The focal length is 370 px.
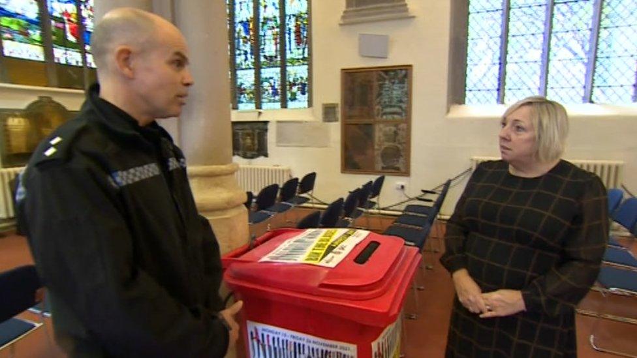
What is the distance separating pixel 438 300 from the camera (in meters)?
3.16

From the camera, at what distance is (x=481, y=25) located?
5.77 meters

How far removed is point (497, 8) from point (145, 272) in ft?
21.1

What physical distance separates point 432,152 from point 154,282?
17.6 feet

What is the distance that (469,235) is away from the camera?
146cm

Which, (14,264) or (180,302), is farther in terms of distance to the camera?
(14,264)

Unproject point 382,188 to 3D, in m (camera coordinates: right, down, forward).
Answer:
(1.05, 0.16, 6.08)

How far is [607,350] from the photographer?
94.9 inches

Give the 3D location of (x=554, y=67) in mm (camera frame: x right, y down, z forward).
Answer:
(3500, -1656, 5492)

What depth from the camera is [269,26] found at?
23.2ft

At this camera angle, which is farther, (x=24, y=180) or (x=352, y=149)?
(x=352, y=149)

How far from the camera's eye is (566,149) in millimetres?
5039

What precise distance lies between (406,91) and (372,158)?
1176 millimetres

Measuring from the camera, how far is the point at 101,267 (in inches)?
27.9

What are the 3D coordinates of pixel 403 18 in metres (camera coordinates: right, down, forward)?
(1.28, -2.42, 5.59)

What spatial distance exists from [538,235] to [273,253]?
898 millimetres

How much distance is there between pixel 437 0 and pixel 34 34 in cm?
641

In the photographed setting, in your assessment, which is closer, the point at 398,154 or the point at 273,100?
the point at 398,154

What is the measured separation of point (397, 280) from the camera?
1134mm

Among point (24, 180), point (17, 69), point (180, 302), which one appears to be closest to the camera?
point (24, 180)

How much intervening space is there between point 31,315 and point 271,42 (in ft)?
18.8

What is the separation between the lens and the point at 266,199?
15.5 feet

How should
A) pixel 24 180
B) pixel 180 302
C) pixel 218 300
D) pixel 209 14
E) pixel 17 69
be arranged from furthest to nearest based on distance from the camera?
pixel 17 69 → pixel 209 14 → pixel 218 300 → pixel 180 302 → pixel 24 180
